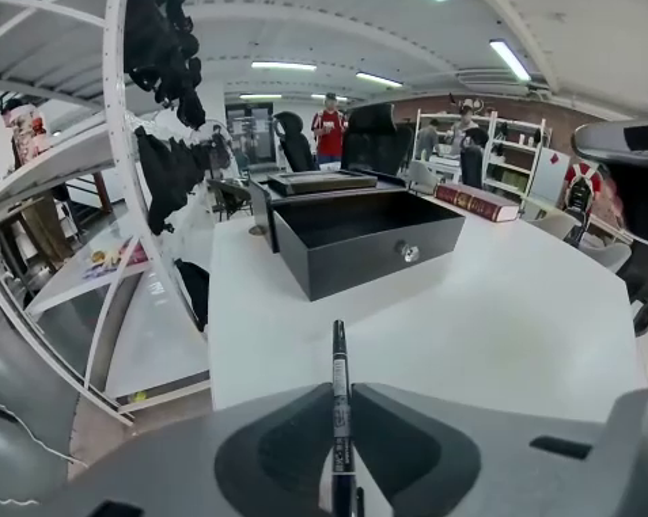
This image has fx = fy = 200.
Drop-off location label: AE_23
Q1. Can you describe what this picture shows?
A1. A gripper holds a black marker over a white table with an open black drawer and a thick red book, in a workspace with shelves, chairs and people in the background.

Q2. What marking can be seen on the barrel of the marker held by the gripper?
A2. The barrel has pale printed lettering and a light label area on its dark surface.

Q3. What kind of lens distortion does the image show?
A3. Wide-angle, fisheye-like curving

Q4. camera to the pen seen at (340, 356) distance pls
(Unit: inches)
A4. 4.8

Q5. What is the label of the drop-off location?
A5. AE_23

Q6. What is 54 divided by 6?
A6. 54 divided by 6 is 9.

